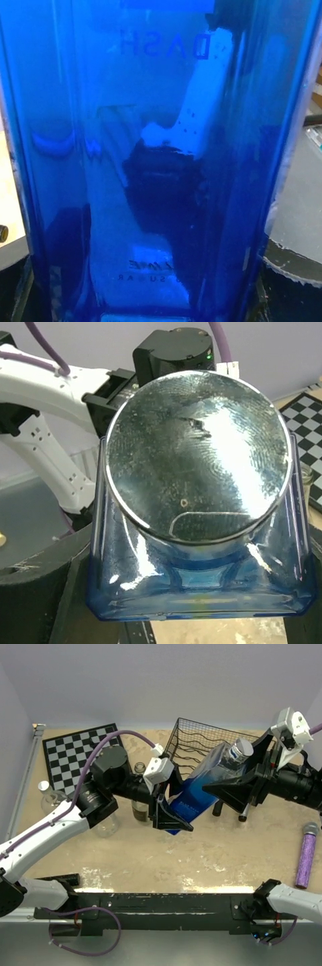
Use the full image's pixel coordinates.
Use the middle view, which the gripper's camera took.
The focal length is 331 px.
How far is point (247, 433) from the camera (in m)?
0.092
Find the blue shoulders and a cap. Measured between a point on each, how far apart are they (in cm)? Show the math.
Blue shoulders: at (195, 586), depth: about 8.3 cm
Cap: at (200, 459), depth: about 8.7 cm
Difference in the image plane: about 3.2 cm
Depth difference = 8.7 - 8.3 = 0.4 cm
Distance = sqrt(difference in the image plane^2 + depth difference^2) = sqrt(3.2^2 + 0.4^2) = 3.2 cm
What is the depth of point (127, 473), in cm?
8.5
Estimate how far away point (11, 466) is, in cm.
87.0
